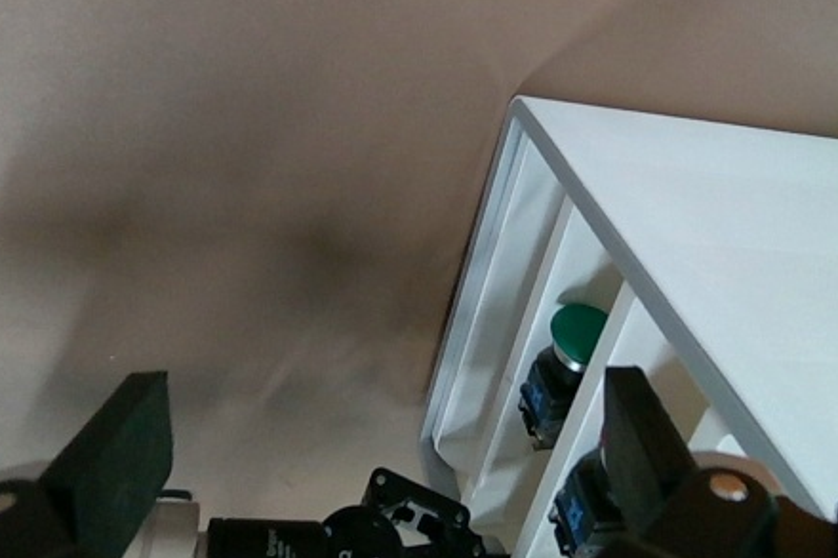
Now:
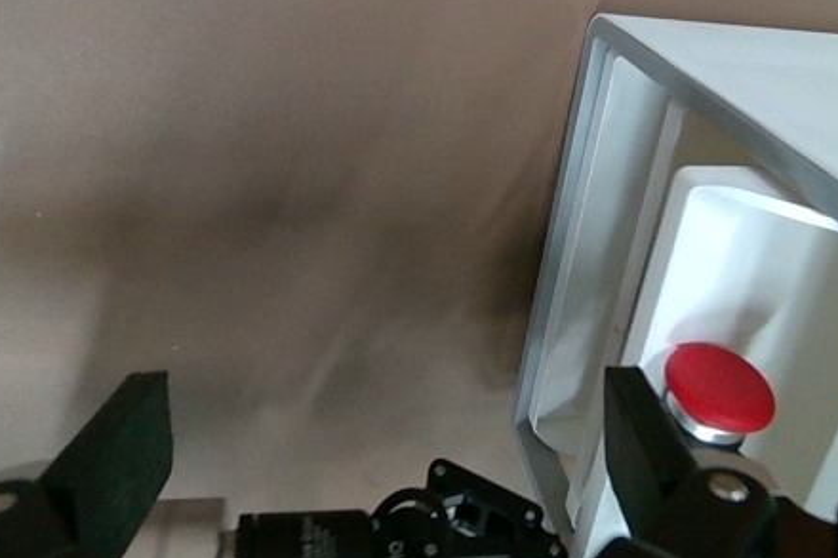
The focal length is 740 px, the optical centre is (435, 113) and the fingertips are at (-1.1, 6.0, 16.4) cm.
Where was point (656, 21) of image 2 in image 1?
[566, 107]
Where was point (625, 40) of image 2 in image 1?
[536, 128]
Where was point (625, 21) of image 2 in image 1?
[539, 107]
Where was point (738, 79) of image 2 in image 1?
[618, 182]
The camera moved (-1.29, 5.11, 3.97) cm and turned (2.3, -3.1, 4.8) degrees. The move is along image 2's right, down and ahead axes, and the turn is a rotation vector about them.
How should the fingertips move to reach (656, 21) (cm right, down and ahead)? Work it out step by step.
Same point in image 1: (566, 107)
Lens distortion: small
With the camera's turn undone = (566, 107) rotated by (-2.3, 3.1, -4.8) degrees = (608, 124)
Shift in y = 124 - 21 = 103 px
Pixels from centre = 124 - 113 = 11 px
Depth = (focal length · move down - pixels from centre · move ahead) / shift = (740 · 5.11 - 11 · 3.97) / 103 = (3781.4 - 43.67) / 103 = 3737.73 / 103 = 36.3 cm
Right of the camera = (x - centre x) · depth / focal length = (656 - 435) · 36.3 / 740 = 10.8 cm
Down from the camera = (y - centre y) · depth / focal length = (21 - 113) · 36.3 / 740 = -4.5 cm
Offset = (right, down, depth) - fingertips = (10.8, -4.5, 36.3) - (-1.1, 6.0, 16.4) = (11.9, -10.5, 19.9) cm
Between the fingers? no
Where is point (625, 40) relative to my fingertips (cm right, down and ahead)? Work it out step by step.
Same point in image 1: (536, 128)
Lens distortion: small
With the camera's turn undone = (536, 128) rotated by (-2.3, 3.1, -4.8) degrees = (579, 148)
Shift in y = 148 - 40 = 108 px
Pixels from centre = 148 - 113 = 35 px
Depth = (focal length · move down - pixels from centre · move ahead) / shift = (740 · 5.11 - 35 · 3.97) / 108 = (3781.4 - 138.95) / 108 = 3642.45 / 108 = 33.7 cm
Right of the camera = (x - centre x) · depth / focal length = (625 - 435) · 33.7 / 740 = 8.7 cm
Down from the camera = (y - centre y) · depth / focal length = (40 - 113) · 33.7 / 740 = -3.3 cm
Offset = (right, down, depth) - fingertips = (8.7, -3.3, 33.7) - (-1.1, 6.0, 16.4) = (9.8, -9.3, 17.3) cm
Between the fingers? no
